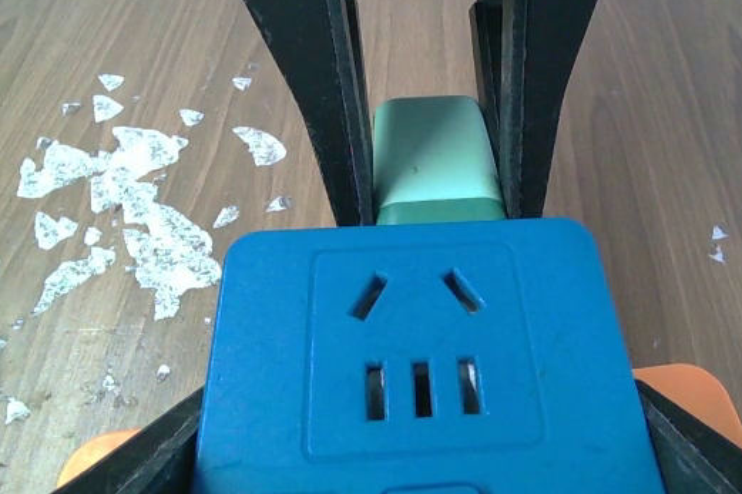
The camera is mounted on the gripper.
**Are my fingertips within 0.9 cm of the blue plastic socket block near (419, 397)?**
No.

